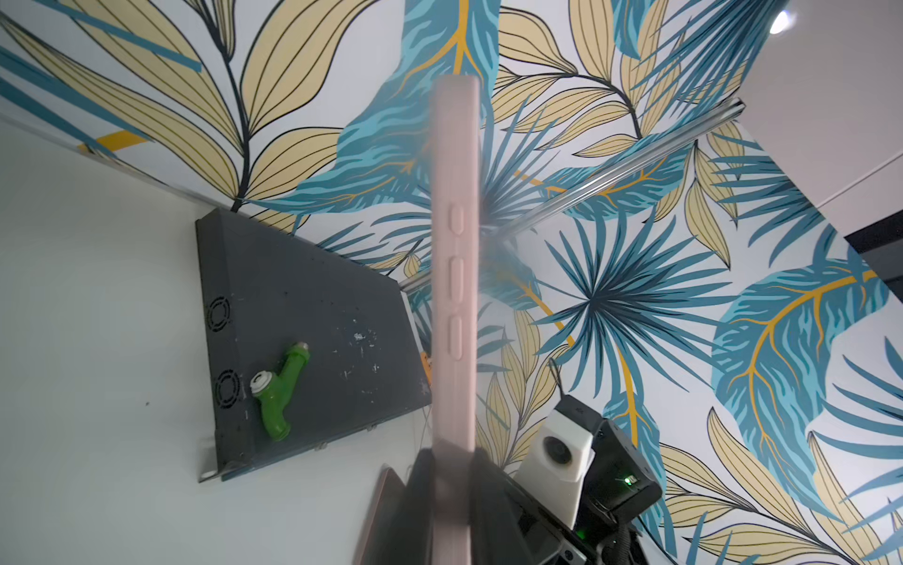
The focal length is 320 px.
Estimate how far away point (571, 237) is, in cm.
83.9
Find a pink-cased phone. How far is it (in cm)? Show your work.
Location: (453, 483)
Opposite edges: (433, 320), (475, 320)
Apparent size = 475 − 433 = 42 px
Real size ≈ 1.1 cm
Depth = focal length × real size ÷ apparent size = 320 × 1.1 ÷ 42 = 8.4 cm
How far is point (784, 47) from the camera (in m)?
0.63
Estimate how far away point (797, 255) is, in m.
0.65
